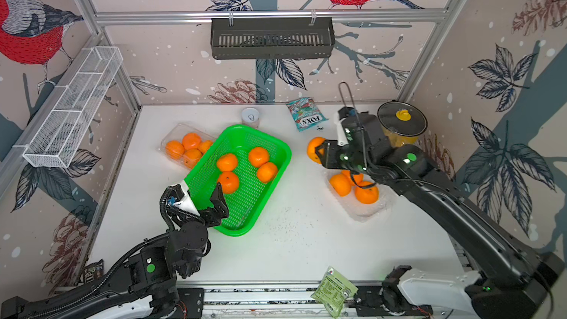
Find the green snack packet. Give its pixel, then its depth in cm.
(335, 288), 76.2 cm
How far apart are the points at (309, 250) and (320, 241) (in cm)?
4.5
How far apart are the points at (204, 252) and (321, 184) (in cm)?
56.4
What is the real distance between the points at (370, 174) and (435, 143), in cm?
68.6
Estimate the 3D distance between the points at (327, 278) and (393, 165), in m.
0.472
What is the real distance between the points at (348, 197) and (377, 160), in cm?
45.0
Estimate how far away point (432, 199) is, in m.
0.451
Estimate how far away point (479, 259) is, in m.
0.423
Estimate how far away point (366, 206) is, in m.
0.922
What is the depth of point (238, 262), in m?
0.816
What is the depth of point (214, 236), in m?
0.789
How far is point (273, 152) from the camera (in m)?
1.012
